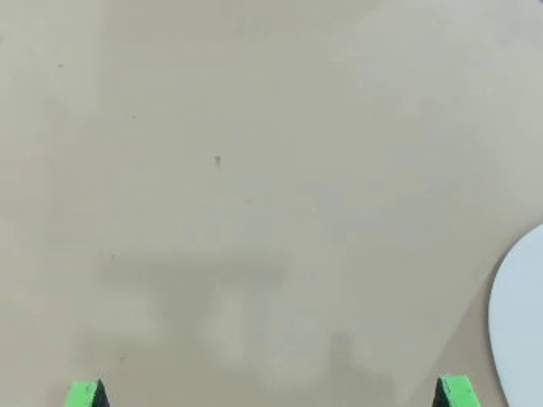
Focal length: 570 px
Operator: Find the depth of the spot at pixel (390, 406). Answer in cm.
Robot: about 25.1 cm
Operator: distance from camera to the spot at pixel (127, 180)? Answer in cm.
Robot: about 25.1 cm
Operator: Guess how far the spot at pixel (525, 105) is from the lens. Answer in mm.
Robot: about 292 mm
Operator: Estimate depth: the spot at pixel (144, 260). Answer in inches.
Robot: about 9.7 in
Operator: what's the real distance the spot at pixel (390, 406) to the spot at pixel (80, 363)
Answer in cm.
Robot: about 14.3 cm
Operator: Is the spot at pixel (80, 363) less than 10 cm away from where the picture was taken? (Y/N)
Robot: N
